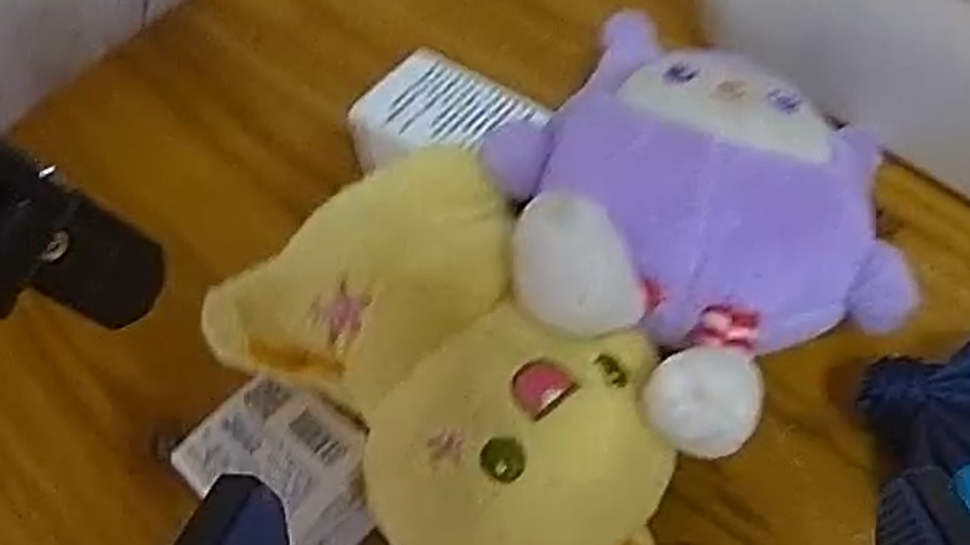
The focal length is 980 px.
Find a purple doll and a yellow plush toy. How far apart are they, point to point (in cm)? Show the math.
Purple doll: at (698, 204), depth ≈ 22.8 cm
Yellow plush toy: at (521, 470), depth ≈ 20.2 cm
Difference across the image ≈ 6.9 cm
Depth difference = 22.8 - 20.2 = 2.6 cm
Straight-line distance = √(difference across the image² + depth difference²) = √(6.9² + 2.6²) = 7.4 cm
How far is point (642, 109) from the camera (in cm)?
24.3
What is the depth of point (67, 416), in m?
0.270
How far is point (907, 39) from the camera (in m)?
0.268
